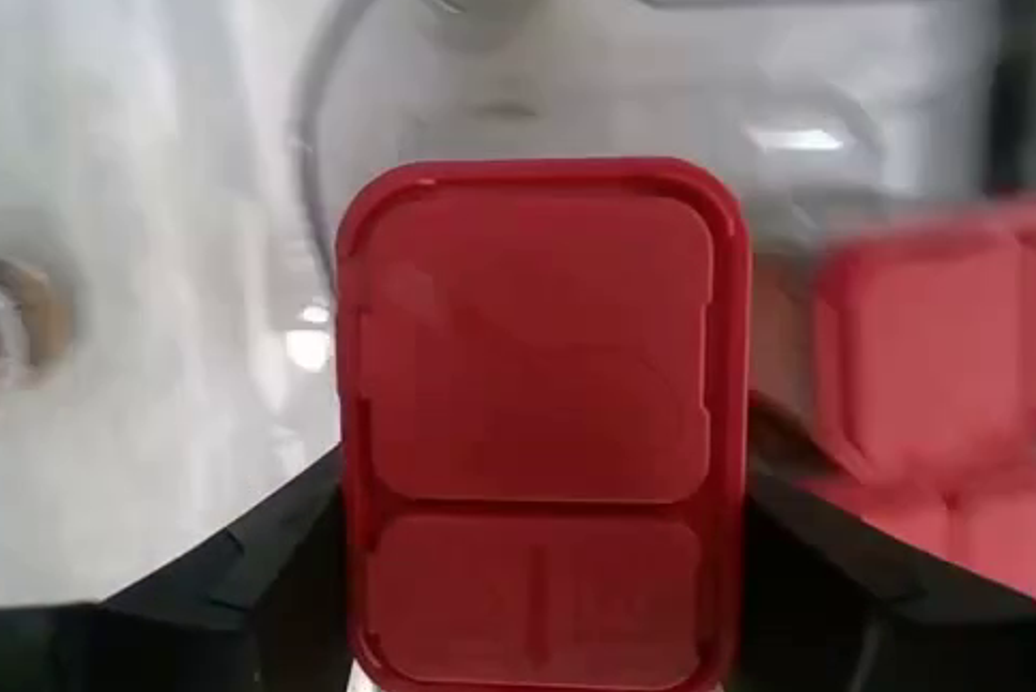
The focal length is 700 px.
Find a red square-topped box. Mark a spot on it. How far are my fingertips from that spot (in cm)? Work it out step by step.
Where the fingertips would meet: pixel (528, 467), depth: about 10.9 cm
Red square-topped box: pixel (542, 328), depth: about 7.8 cm
Forward = object depth - fingertip depth = 7.8 - 10.9 = -3.1 cm
Right of the fingertips: about -0.1 cm
Down from the fingertips: about -2.1 cm
Total distance = sqrt(forward^2 + right^2 + down^2) = sqrt((-3.1)^2 + (-0.1)^2 + (-2.1)^2) = 3.7 cm
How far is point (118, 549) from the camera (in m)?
0.22
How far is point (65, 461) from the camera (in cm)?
21.0
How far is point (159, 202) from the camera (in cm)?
19.6
